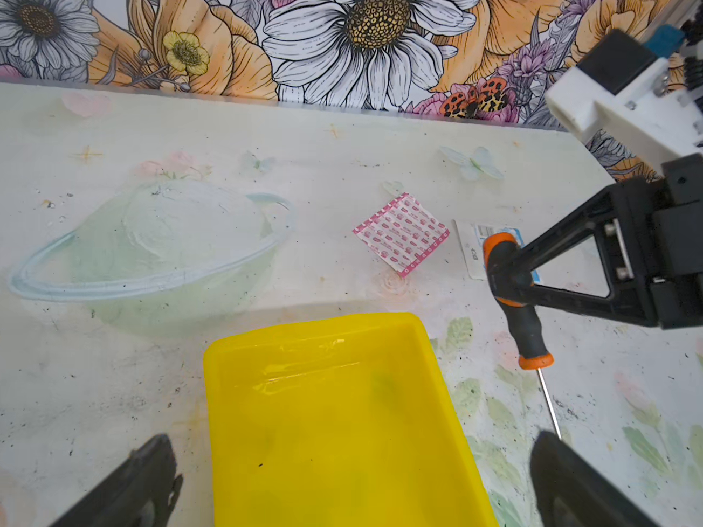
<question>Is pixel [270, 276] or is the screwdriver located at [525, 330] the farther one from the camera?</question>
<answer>Pixel [270, 276]</answer>
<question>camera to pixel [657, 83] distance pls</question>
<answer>About 18.1 cm</answer>
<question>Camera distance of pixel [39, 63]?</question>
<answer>About 48.6 cm</answer>
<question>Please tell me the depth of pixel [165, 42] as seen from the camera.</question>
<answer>About 50.2 cm</answer>
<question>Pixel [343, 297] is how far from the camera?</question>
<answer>About 40.3 cm</answer>
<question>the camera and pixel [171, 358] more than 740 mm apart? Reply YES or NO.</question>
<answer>NO</answer>
